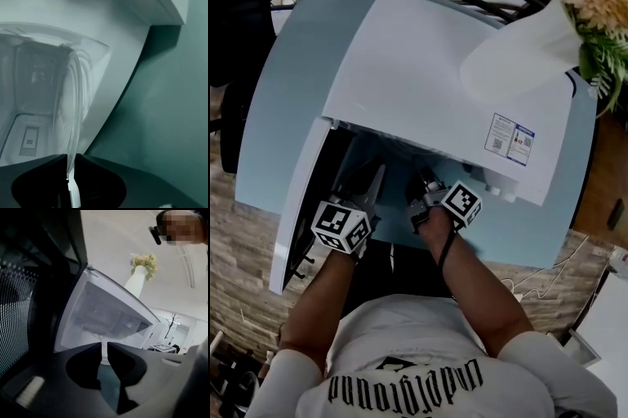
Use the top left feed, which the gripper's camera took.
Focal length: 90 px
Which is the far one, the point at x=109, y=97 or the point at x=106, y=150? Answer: point at x=106, y=150
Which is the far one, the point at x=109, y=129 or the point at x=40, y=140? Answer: point at x=40, y=140
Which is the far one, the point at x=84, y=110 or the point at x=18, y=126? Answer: point at x=18, y=126
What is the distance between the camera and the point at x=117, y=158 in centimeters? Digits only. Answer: 9.8
